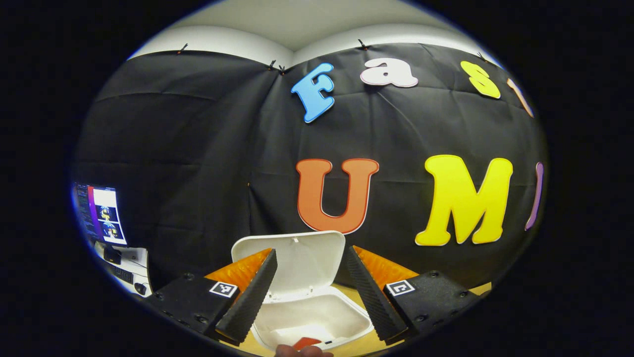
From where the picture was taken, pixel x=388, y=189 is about 0.428 m away.
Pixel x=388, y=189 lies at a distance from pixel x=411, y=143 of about 0.172 m.
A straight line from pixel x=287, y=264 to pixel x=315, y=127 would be 0.533 m long.
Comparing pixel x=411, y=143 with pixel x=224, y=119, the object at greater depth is pixel x=224, y=119.
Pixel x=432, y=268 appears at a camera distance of 0.323 m.
